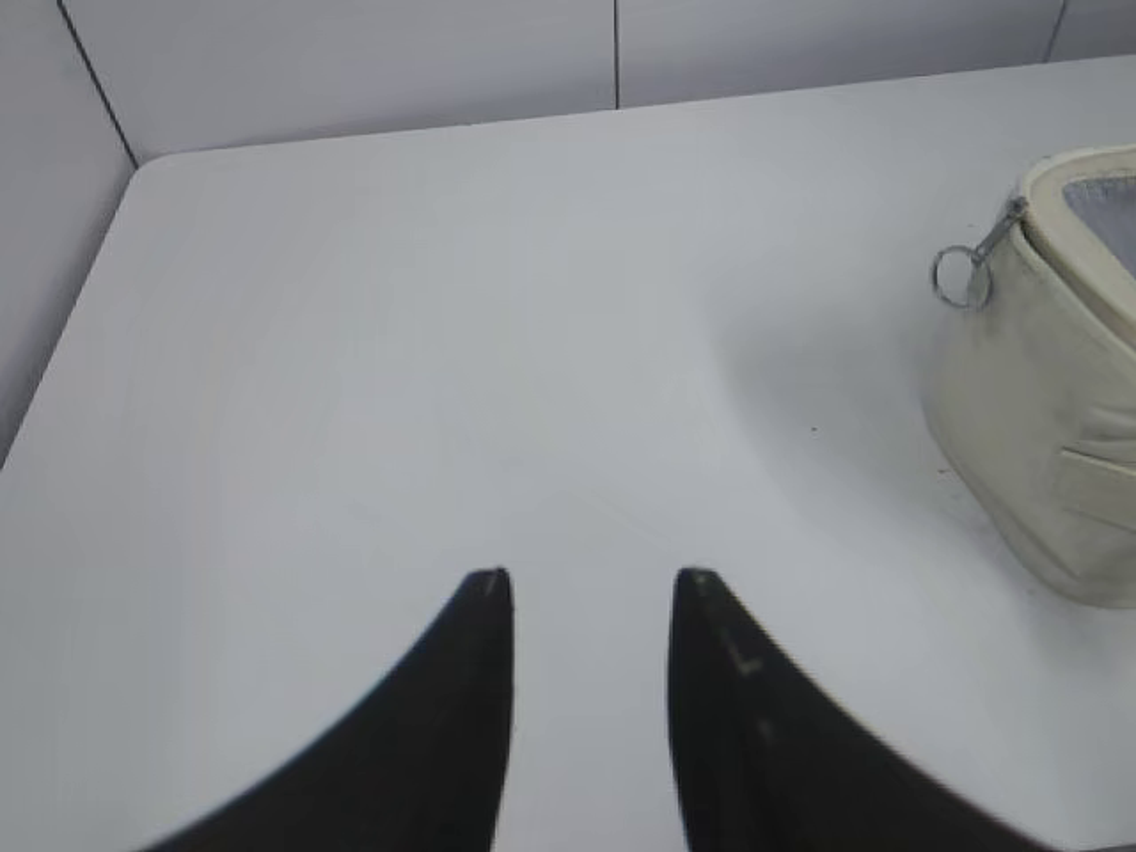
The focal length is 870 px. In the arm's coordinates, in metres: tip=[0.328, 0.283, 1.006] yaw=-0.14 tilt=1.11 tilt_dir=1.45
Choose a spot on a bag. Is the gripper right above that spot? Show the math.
Bag: pixel (1048, 409)
Spot straight below the gripper: below the image
Offset right in the image ≈ 0.180 m
Offset up in the image ≈ 0.180 m
Image right, in the arm's axes = (cos(yaw), sin(yaw)) = (cos(-0.14), sin(-0.14)) = (0.990, -0.140)
Image up, in the arm's axes = (-sin(yaw), cos(yaw)) = (0.140, 0.990)
Move = offset right · image right + offset up · image up = 0.180 · (0.990, -0.140) + 0.180 · (0.140, 0.990) = (0.203, 0.153) m
New position = tip + move = (0.328, 0.283) + (0.203, 0.153) = (0.531, 0.436) m
Distance to move = √(0.203² + 0.153²) = 0.254 m
Lined up (within 0.02 m)? 0.254 ≥ 0.02, so no
